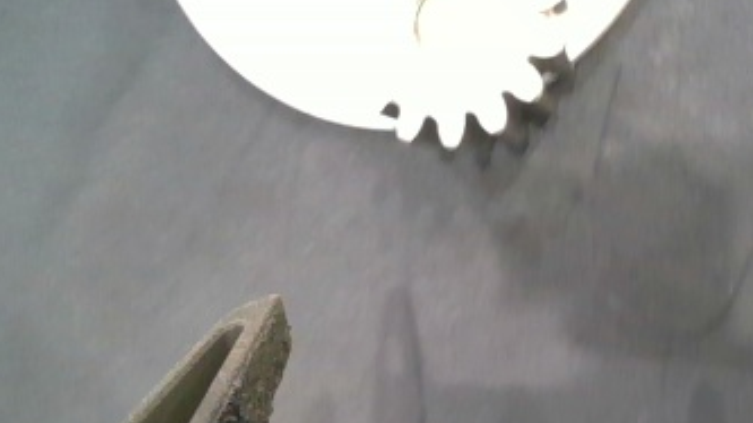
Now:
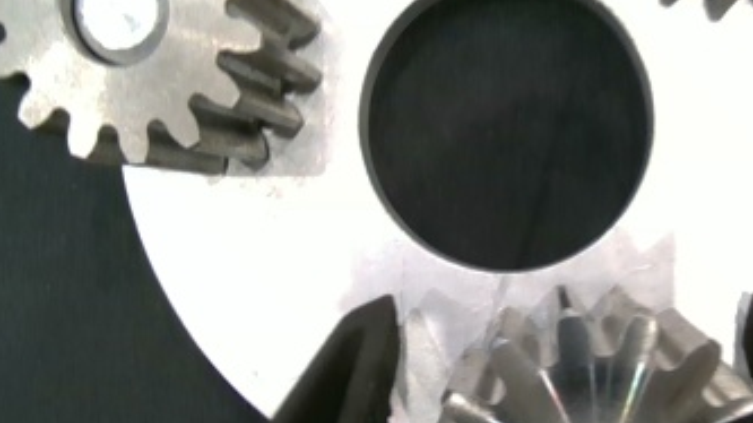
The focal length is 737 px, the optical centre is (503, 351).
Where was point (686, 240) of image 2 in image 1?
out of view
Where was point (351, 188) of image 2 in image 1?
out of view
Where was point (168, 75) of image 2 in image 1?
out of view
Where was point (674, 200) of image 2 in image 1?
out of view
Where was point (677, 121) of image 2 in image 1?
out of view
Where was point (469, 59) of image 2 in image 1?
out of view
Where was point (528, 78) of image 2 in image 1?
out of view
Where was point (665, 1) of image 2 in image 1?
out of view
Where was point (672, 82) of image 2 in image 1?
out of view
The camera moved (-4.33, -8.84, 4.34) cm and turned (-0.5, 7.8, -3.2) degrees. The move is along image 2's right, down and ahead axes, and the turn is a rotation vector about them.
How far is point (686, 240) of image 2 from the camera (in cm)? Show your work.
Same point in image 1: out of view, so can't triangulate
Estimated depth ≈ 12.7 cm
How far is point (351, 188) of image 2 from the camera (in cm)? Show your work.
Same point in image 1: out of view, so can't triangulate
Estimated depth ≈ 12.9 cm
